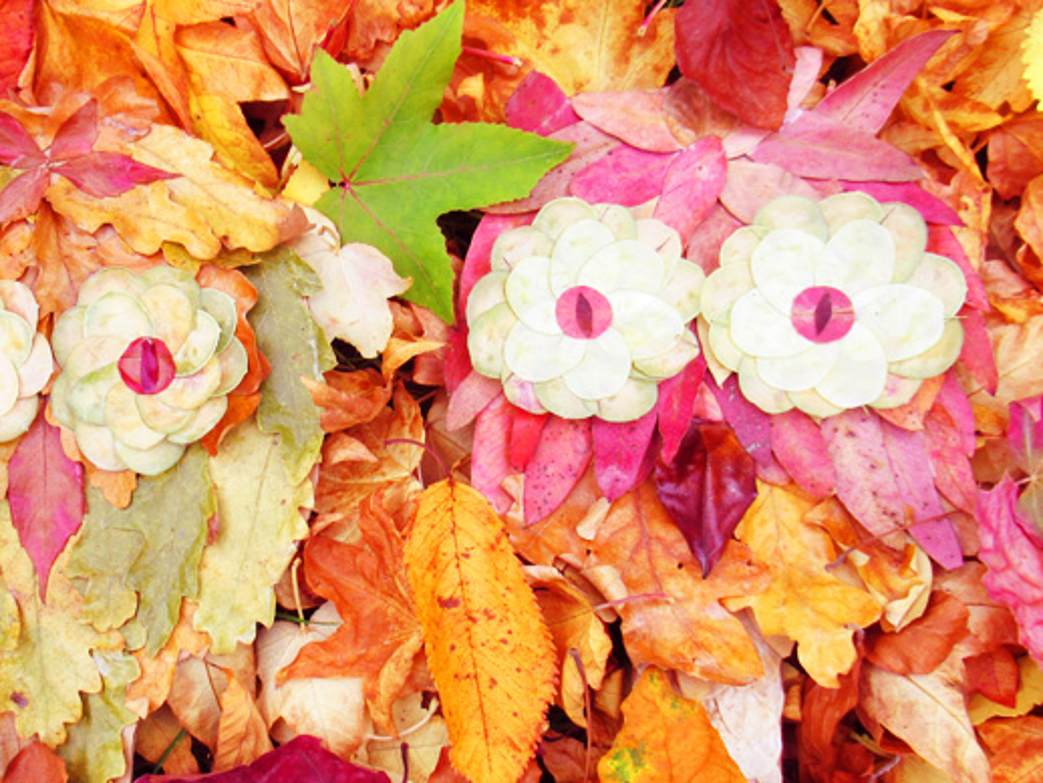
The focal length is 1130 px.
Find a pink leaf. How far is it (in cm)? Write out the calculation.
Pixel: (45, 496)
Edges: (41, 413), (47, 588)
Span in the image = sqrt((47 - 41)^2 + (588 - 413)^2) = 175 px
Actual span: about 5.4 cm
Distance = focal length * actual span / span in the image = 1130 * 5.4 / 175 = 34.9 cm
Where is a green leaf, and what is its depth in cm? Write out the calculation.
Pixel: (288, 355)
Edges: (278, 250), (301, 478)
Span in the image = sqrt((301 - 278)^2 + (478 - 250)^2) = 229 px
Actual span: about 6.9 cm
Distance = focal length * actual span / span in the image = 1130 * 6.9 / 229 = 34.0 cm
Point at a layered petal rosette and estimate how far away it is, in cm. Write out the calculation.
Pixel: (832, 306)
Edges: (701, 310), (963, 300)
Span in the image = sqrt((963 - 701)^2 + (310 - 300)^2) = 262 px
Actual span: about 7.8 cm
Distance = focal length * actual span / span in the image = 1130 * 7.8 / 262 = 33.6 cm
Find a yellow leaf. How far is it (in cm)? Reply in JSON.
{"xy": [482, 635], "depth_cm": 34.3}
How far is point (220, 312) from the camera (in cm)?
33.5
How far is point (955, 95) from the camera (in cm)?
35.9
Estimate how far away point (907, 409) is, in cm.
34.3
